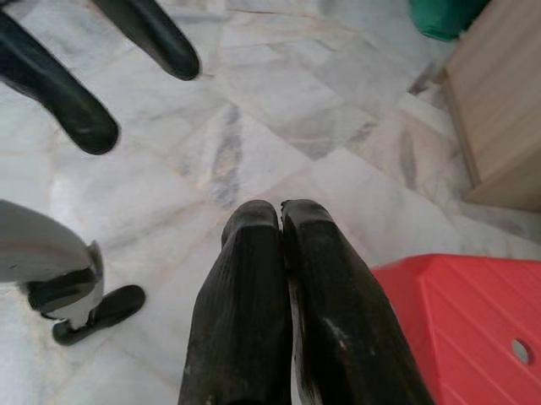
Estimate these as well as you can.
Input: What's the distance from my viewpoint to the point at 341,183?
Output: Around 1062 mm
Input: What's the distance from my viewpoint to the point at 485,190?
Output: Around 1054 mm
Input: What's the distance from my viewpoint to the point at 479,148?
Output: Around 1076 mm
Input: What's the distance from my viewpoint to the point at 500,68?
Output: Around 1029 mm
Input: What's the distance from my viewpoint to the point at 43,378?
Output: Around 697 mm
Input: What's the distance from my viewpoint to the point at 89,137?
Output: Around 136 mm
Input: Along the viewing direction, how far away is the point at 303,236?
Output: Around 71 mm
